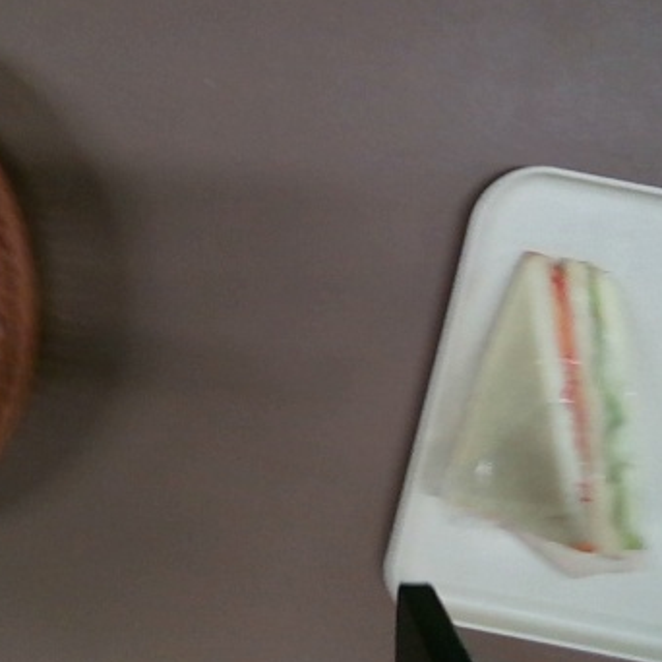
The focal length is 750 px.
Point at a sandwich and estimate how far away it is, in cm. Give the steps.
Location: (562, 432)
Endpoints: (460, 421), (632, 407)
Size in the image = √((632 − 460)² + (421 − 407)²) = 173 px
Real size ≈ 9.2 cm
Distance from the camera = focal length × real size / size in the image = 750 × 9.2 / 173 = 39.9 cm
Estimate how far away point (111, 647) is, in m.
0.465
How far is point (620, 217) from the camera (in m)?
0.386
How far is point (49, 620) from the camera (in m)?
0.464
